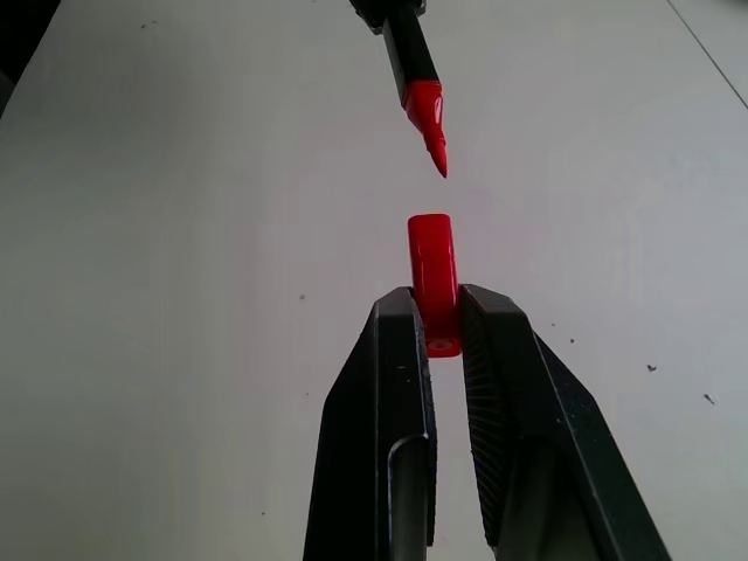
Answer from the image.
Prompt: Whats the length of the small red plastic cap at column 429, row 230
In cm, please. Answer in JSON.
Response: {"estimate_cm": 3.2}

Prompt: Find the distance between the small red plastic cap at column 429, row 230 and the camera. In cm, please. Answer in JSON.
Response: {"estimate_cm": 10.2}

